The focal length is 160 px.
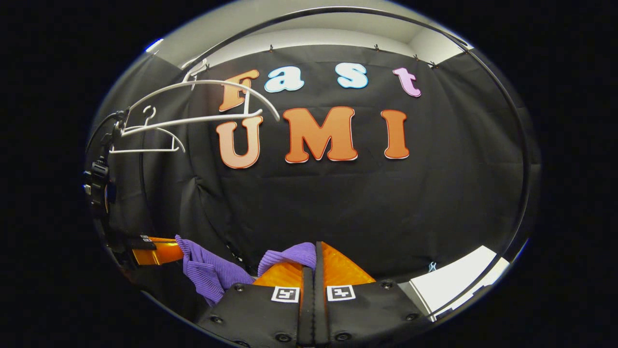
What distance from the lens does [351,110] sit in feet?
2.350

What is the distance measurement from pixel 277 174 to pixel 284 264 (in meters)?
0.712

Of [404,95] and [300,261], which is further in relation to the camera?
[404,95]

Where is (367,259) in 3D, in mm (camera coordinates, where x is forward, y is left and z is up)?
(810, -367, -595)

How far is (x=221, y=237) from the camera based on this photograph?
2.906ft

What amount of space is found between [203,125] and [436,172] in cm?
151.3

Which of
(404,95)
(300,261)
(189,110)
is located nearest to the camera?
(300,261)

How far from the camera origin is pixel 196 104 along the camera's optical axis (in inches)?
31.81

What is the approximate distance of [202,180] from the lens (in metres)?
0.818

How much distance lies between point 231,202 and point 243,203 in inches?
3.80

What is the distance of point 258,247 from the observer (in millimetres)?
893

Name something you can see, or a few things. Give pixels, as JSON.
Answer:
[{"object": "dark rail", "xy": [338, 9]}]

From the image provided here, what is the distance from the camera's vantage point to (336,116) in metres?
0.728

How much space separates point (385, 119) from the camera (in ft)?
2.314

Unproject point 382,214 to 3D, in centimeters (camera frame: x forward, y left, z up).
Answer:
(76.6, -39.7, -22.9)

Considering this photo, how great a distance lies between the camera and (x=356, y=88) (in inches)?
27.98

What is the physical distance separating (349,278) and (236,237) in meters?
1.080

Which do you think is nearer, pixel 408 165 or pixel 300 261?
pixel 300 261
